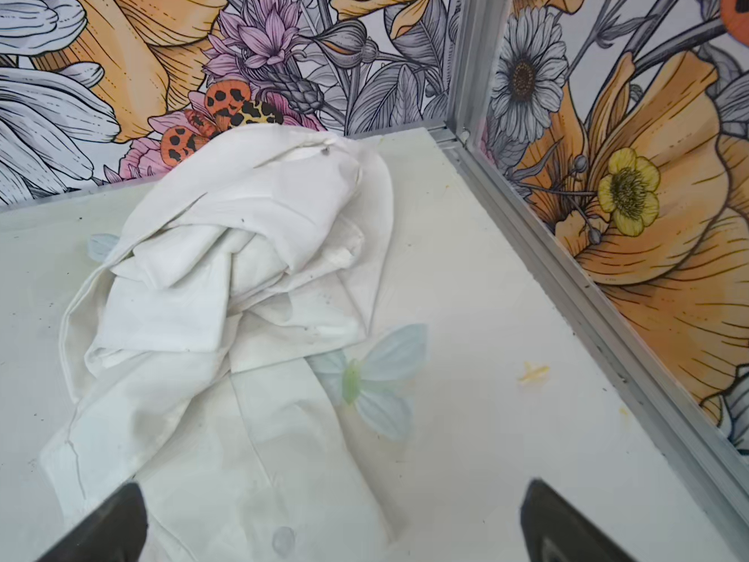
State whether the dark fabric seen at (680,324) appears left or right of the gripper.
Not found
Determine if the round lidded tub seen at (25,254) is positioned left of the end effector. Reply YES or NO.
No round lidded tub visible
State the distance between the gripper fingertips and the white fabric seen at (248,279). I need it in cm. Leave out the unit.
16
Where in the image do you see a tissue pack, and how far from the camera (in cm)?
No tissue pack visible
